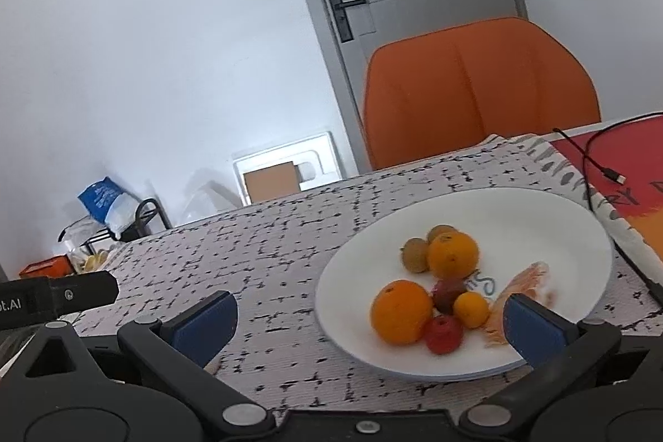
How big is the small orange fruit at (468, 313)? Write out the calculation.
Physical size: about 2.1 cm
Opposite edges: (461, 323), (482, 297)
Size in the image = sqrt((482 - 461)^2 + (323 - 297)^2) = 33 px
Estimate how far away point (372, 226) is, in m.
0.350
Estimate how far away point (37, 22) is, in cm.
151.2
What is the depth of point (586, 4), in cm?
107.0
